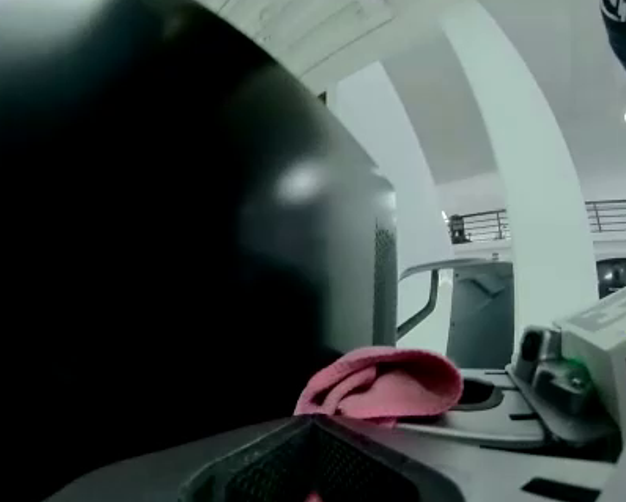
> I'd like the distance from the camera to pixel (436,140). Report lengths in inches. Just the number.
171.4
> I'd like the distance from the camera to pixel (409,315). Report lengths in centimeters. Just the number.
122.1
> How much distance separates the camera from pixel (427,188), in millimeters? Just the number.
2922
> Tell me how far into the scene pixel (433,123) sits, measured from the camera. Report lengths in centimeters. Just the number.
397.8
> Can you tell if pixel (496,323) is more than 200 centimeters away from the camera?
no
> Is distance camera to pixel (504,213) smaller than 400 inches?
yes
